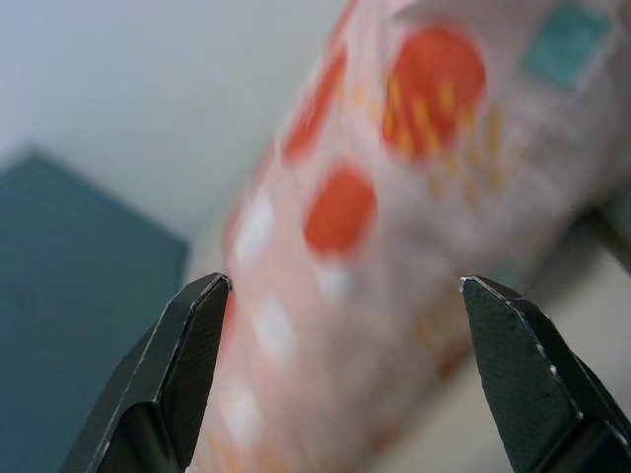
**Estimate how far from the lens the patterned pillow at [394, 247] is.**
22.2 cm from the camera.

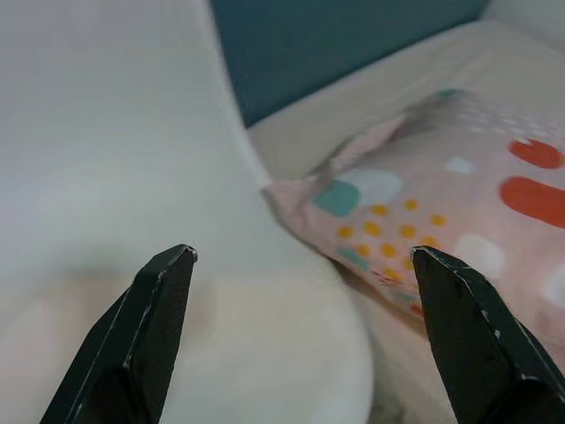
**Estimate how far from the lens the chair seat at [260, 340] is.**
36.7 cm from the camera.

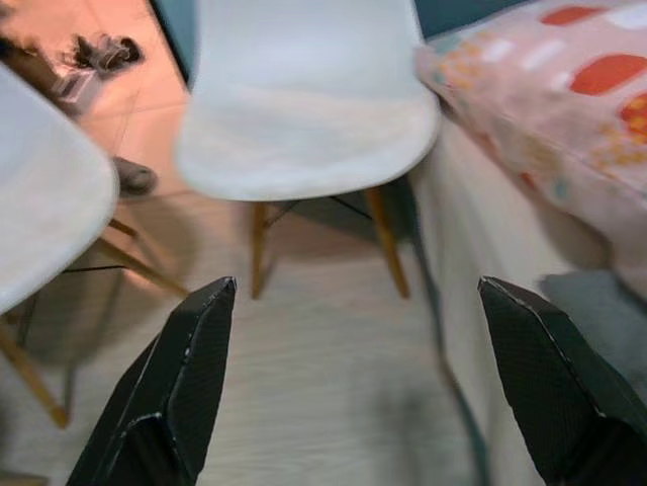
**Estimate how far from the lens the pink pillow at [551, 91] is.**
37.7 cm from the camera.

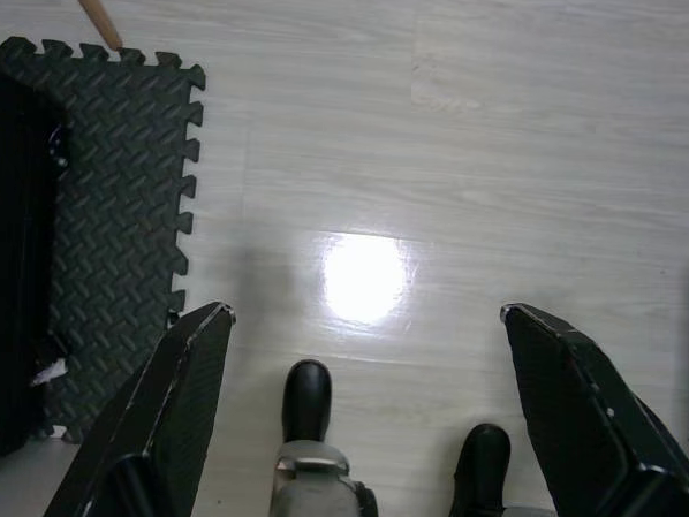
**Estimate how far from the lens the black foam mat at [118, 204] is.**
65.2 cm from the camera.

